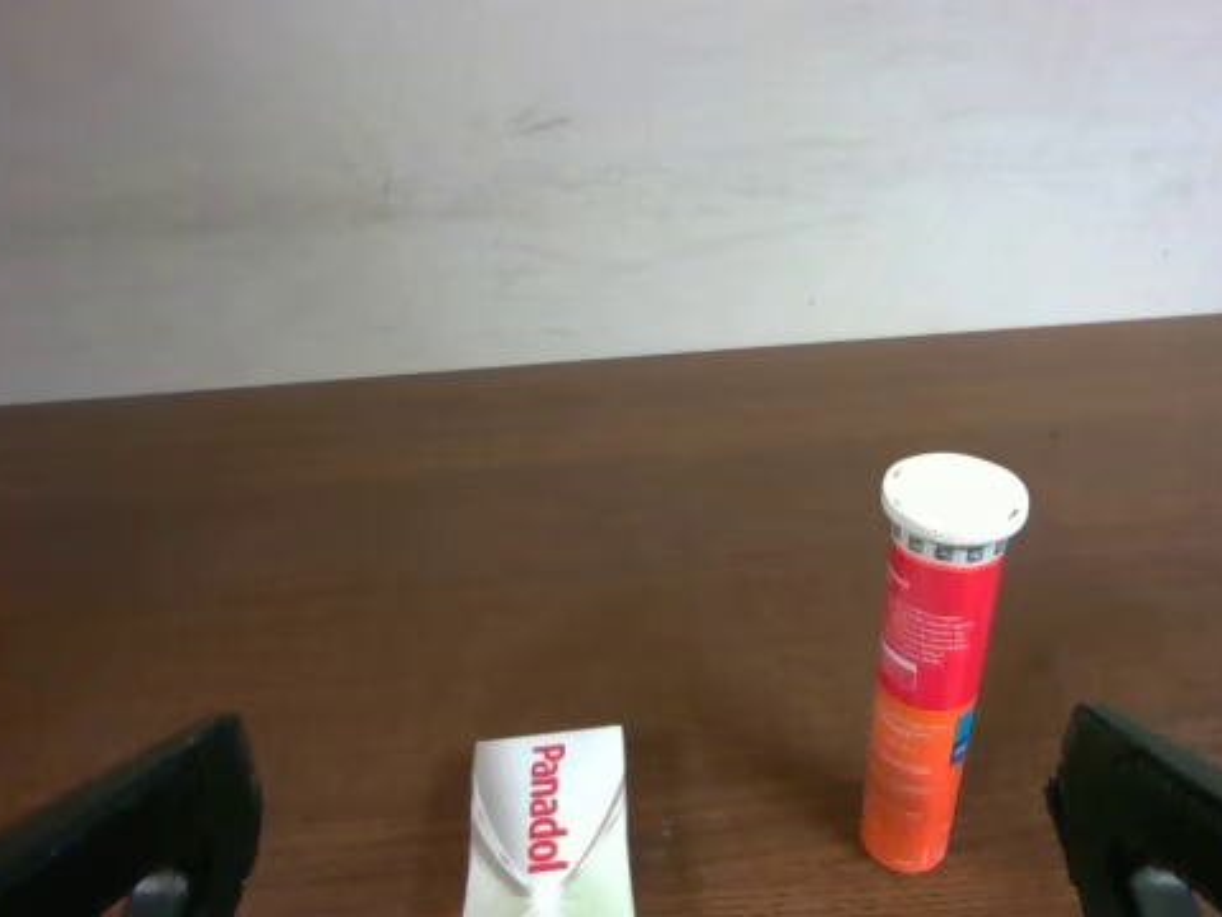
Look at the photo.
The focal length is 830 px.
More than 0.8 inches wide: is that true of the white cap at <953, 497>? True or false?
true
